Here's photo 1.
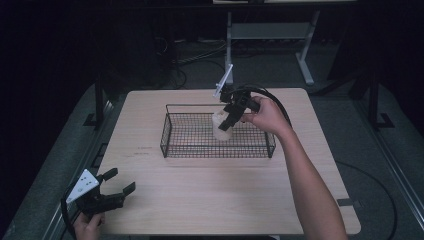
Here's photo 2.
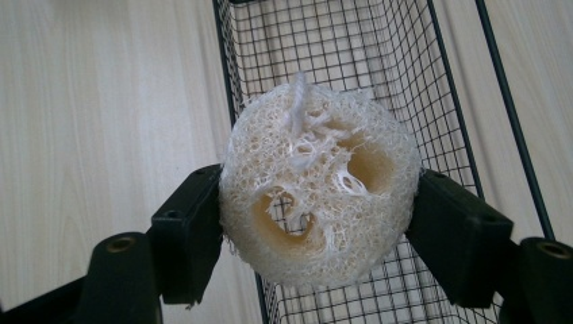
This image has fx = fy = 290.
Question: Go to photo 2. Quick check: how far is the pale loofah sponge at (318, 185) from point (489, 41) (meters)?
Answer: 0.297 m.

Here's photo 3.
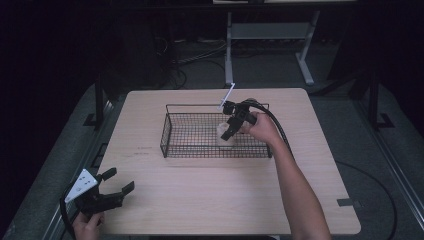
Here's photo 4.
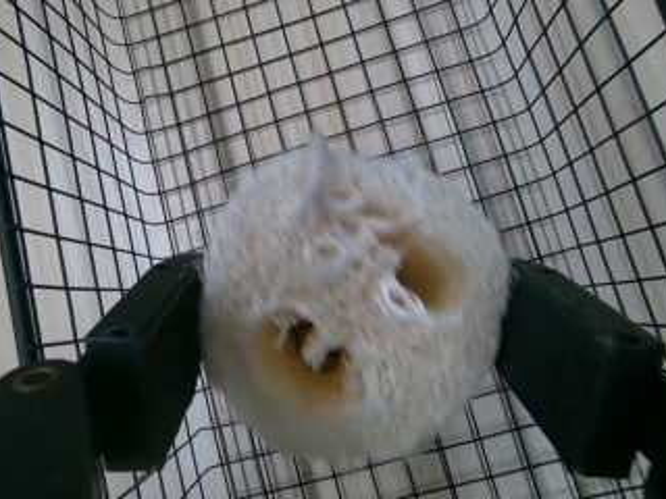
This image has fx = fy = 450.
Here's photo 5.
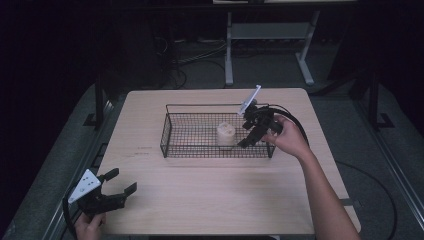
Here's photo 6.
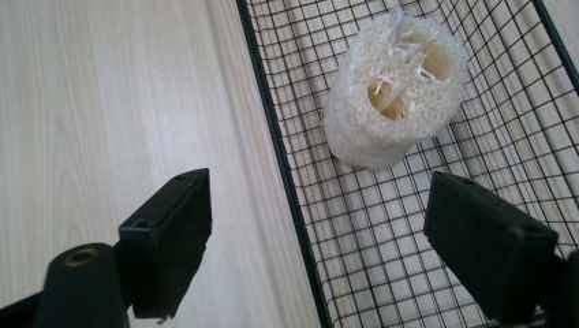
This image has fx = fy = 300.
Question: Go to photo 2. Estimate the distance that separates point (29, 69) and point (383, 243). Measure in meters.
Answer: 0.362 m.

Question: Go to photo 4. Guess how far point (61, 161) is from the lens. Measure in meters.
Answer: 0.180 m.

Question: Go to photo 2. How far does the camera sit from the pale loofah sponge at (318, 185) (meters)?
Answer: 0.071 m.

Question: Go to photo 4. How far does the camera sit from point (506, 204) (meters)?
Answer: 0.166 m.

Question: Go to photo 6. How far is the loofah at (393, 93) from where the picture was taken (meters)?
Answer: 0.141 m.

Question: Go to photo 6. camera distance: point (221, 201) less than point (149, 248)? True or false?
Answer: False.

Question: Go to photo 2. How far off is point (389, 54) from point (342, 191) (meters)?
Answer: 0.246 m.

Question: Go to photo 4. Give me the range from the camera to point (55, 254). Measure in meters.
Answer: 0.175 m.

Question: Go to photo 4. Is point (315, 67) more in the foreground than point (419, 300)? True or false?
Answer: False.

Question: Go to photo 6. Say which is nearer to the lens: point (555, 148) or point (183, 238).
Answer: Point (183, 238).

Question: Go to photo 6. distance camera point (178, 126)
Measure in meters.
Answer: 0.233 m.

